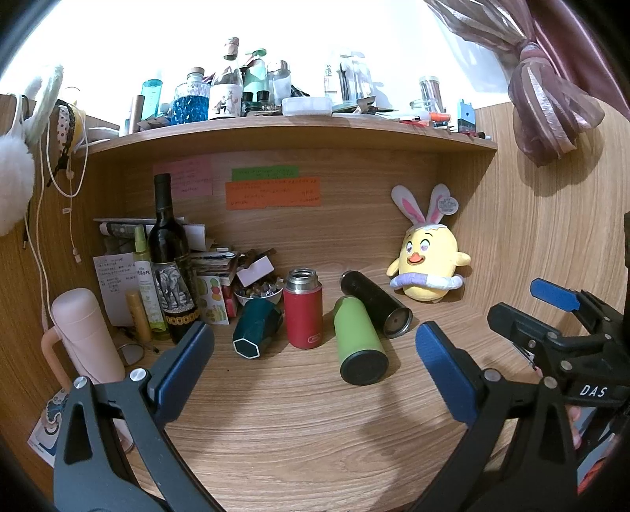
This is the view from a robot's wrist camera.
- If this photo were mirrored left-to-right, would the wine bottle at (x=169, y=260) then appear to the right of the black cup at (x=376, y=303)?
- yes
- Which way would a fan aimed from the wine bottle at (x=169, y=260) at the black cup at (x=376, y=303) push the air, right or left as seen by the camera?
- right
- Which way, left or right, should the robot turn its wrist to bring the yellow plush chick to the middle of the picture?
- right
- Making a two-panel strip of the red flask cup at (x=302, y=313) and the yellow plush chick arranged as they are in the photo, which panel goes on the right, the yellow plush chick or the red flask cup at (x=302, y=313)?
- the yellow plush chick
